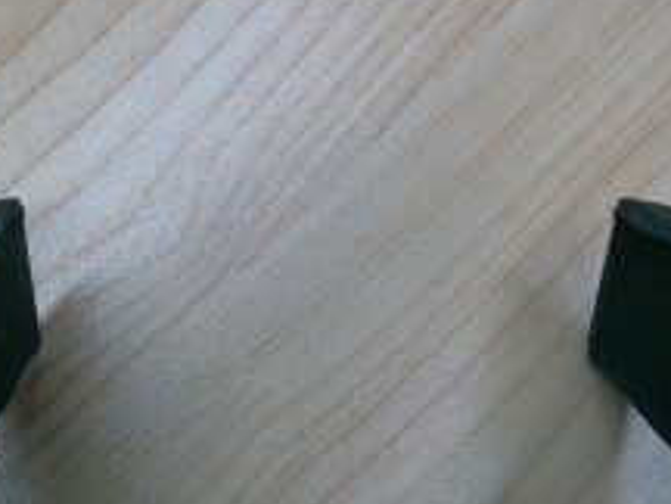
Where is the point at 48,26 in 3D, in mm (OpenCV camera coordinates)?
(-53, -41, 119)

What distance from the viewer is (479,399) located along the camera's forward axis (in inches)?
3.91

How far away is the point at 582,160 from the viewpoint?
0.385ft

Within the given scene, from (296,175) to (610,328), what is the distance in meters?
0.052

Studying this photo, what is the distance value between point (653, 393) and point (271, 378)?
49mm

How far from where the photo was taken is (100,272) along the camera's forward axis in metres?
0.102

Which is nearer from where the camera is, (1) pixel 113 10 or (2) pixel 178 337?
(2) pixel 178 337

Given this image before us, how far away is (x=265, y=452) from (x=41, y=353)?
3.6 cm

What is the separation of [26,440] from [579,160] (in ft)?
0.319

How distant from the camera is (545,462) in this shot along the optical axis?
9.6cm

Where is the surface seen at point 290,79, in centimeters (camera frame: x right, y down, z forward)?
(-0.8, -3.0, 11.9)

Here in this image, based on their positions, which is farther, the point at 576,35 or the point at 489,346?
the point at 576,35

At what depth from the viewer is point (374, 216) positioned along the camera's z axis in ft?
0.359

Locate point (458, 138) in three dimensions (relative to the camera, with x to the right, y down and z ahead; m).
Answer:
(0.020, -0.019, 0.117)

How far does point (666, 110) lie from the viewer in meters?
0.123

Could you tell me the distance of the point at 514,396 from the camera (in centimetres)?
10.0

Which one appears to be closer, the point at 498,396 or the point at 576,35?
the point at 498,396

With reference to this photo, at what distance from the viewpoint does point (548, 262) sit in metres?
0.109

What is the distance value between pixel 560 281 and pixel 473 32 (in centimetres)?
4.9

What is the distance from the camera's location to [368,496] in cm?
9.2

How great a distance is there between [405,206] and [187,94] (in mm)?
42
